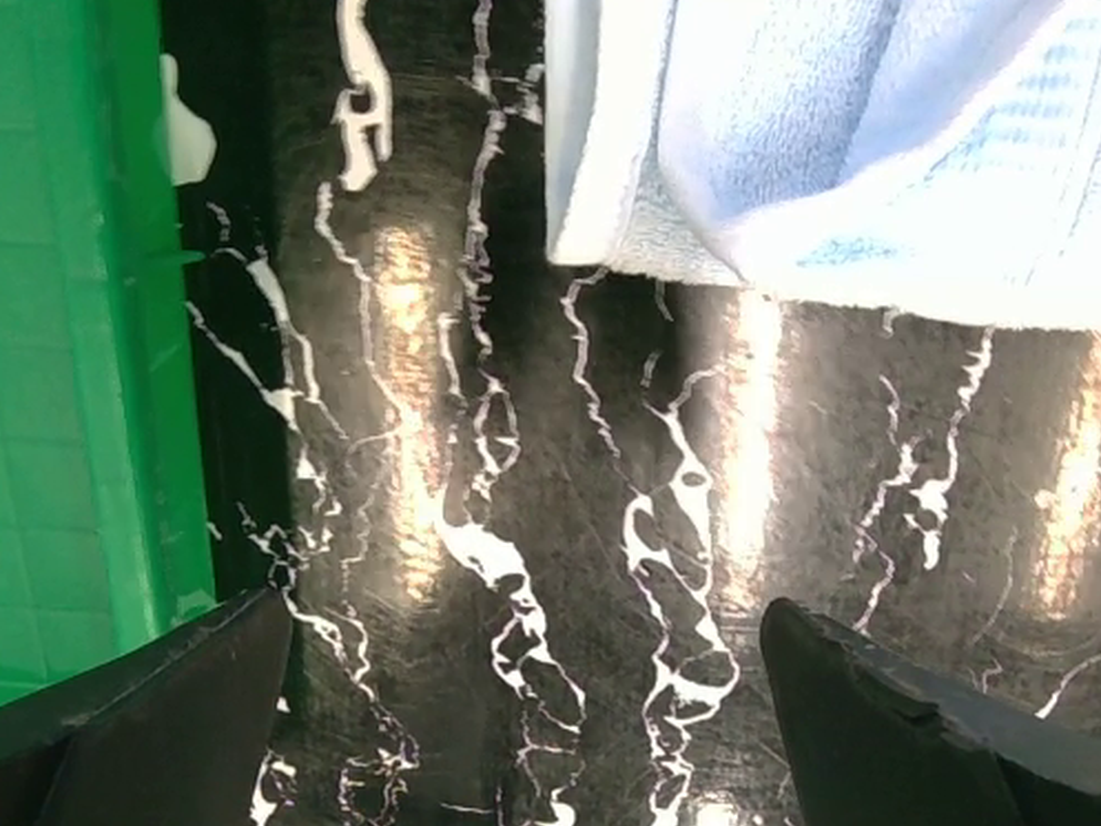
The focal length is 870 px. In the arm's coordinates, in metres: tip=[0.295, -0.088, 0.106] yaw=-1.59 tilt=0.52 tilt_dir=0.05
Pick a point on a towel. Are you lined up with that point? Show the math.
Towel: pixel (811, 167)
Going straight down, the gripper lands at: (545, 456)
Gap right in the picture ≈ 0.057 m
Gap up in the picture ≈ 0.076 m
Picture right, in the arm's axes = (cos(yaw), sin(yaw)) = (cos(-1.59), sin(-1.59)) = (-0.019, -1.000)
Picture up, in the arm's axes = (-sin(yaw), cos(yaw)) = (1.000, -0.019)
Move = gap right · picture right + gap up · picture up = 0.057 · (-0.019, -1.000) + 0.076 · (1.000, -0.019) = (0.075, -0.058) m
Target = tip + move = (0.295, -0.088) + (0.075, -0.058) = (0.370, -0.146) m
Length of the move = √(0.075² + (-0.058)²) = 0.095 m
Lined up (within 0.02 m)? 0.095 ≥ 0.02, so no
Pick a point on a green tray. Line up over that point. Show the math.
Green tray: pixel (18, 537)
Going straight down, the gripper lands at: (545, 456)
Gap right in the picture ≈ -0.158 m
Gap up in the picture ≈ -0.029 m
Picture right, in the arm's axes = (cos(yaw), sin(yaw)) = (cos(-1.59), sin(-1.59)) = (-0.019, -1.000)
Picture up, in the arm's axes = (-sin(yaw), cos(yaw)) = (1.000, -0.019)
Move = gap right · picture right + gap up · picture up = -0.158 · (-0.019, -1.000) + (-0.029) · (1.000, -0.019) = (-0.026, 0.159) m
Target = tip + move = (0.295, -0.088) + (-0.026, 0.159) = (0.269, 0.071) m
Length of the move = √((-0.026)² + 0.159²) = 0.161 m
Already lined up (within 0.02 m)? 0.161 ≥ 0.02, so no
